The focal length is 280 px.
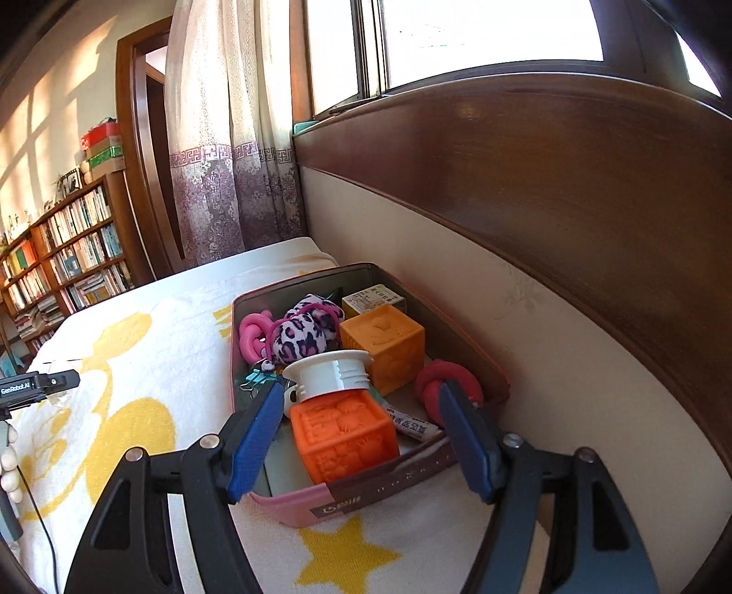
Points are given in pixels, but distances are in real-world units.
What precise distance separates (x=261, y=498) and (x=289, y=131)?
38.88 inches

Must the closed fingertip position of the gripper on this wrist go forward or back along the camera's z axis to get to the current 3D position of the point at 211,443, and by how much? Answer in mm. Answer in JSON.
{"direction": "back", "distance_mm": 61}

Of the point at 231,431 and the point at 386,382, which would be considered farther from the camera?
the point at 386,382

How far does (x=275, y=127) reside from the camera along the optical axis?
29.54 inches

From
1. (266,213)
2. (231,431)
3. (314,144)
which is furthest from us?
(266,213)

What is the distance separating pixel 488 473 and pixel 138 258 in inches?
76.69

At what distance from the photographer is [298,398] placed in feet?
0.529

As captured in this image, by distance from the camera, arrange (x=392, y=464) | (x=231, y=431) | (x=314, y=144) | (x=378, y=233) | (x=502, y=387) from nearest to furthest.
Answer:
(x=231, y=431), (x=392, y=464), (x=502, y=387), (x=378, y=233), (x=314, y=144)

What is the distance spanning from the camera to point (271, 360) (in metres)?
0.224

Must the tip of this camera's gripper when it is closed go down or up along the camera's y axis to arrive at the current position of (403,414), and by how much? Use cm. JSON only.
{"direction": "down", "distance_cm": 3.7}

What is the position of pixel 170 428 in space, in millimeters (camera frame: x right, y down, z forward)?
(-177, 110, 203)

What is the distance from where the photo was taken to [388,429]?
5.38 inches

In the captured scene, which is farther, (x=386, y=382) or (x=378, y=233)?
(x=378, y=233)

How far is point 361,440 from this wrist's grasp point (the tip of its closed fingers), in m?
0.029

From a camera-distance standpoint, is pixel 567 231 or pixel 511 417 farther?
pixel 511 417

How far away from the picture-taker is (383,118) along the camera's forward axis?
0.703 feet

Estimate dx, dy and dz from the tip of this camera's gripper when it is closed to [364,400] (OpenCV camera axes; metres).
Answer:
(0.002, 0.014, 0.026)

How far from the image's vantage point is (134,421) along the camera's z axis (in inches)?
8.10

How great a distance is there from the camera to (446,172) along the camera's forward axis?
0.537ft

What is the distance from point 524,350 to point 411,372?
100 mm

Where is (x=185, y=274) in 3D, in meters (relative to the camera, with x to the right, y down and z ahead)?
(-0.388, -0.085, 0.537)

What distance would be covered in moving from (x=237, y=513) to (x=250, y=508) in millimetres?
11

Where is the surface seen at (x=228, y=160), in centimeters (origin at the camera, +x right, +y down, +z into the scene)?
(-40.5, -47.0, 71.0)

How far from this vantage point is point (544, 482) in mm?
57

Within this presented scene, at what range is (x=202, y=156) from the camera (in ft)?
2.061

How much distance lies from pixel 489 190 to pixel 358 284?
0.222 meters

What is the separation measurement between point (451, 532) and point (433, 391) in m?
0.103
